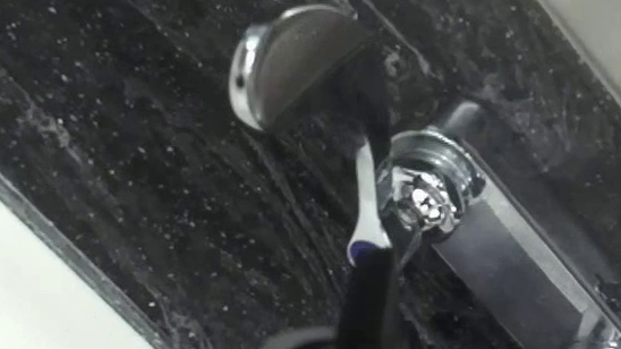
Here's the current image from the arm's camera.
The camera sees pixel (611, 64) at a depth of 0.268 m.
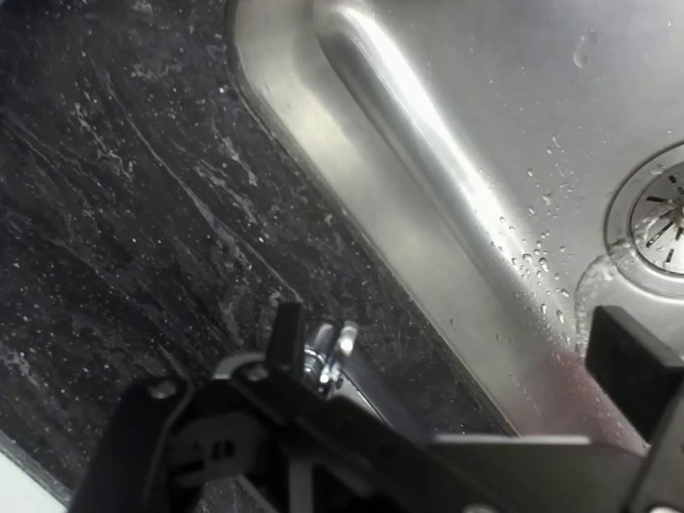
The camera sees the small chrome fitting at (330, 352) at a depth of 0.260 m.
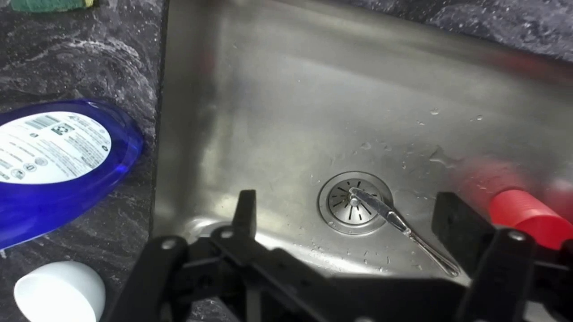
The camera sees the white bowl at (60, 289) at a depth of 0.426 m.
